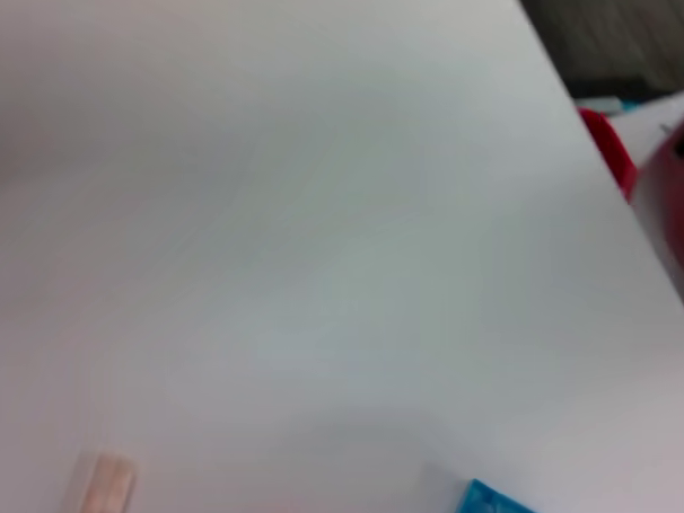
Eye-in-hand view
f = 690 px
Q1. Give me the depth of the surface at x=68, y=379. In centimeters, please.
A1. about 23.2 cm

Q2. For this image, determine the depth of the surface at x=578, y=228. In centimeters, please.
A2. about 24.9 cm

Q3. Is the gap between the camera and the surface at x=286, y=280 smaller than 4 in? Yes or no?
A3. no

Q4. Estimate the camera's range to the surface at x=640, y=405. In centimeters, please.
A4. about 22.8 cm

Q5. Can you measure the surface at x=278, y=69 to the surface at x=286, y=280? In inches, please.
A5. about 3.4 in

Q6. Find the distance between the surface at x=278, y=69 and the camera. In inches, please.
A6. about 10.7 in

